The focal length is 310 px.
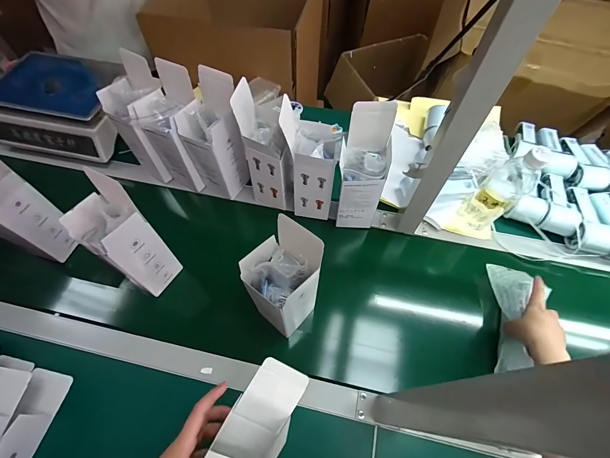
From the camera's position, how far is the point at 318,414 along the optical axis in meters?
0.523

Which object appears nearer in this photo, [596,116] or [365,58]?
[596,116]

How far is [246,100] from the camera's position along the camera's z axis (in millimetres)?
502

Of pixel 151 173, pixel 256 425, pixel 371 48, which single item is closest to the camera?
pixel 256 425

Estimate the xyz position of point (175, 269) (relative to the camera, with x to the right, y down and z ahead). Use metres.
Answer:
(-0.241, 0.075, 0.571)

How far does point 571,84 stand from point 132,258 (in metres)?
1.322

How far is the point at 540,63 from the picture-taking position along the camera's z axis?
97.8 cm

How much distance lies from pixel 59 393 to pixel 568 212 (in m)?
0.946

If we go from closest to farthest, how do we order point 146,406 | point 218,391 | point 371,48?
point 218,391, point 146,406, point 371,48

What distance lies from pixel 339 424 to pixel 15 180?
2.099ft

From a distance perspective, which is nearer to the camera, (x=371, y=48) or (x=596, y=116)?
(x=596, y=116)

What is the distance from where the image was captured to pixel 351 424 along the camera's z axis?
0.497m

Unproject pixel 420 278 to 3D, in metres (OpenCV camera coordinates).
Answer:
(0.306, 0.129, 0.812)

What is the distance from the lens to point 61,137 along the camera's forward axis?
67.5 centimetres

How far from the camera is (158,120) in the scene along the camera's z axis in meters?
0.535

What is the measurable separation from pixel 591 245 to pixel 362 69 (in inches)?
52.78

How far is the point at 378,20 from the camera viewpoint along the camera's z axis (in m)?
1.527

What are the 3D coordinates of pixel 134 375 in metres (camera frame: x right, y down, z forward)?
(-0.335, 0.287, 0.602)

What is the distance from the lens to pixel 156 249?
0.499m

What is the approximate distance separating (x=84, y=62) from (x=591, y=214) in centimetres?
122.9

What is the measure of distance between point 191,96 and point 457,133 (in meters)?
0.428

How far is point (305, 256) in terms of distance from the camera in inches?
15.86

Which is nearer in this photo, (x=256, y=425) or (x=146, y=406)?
(x=256, y=425)
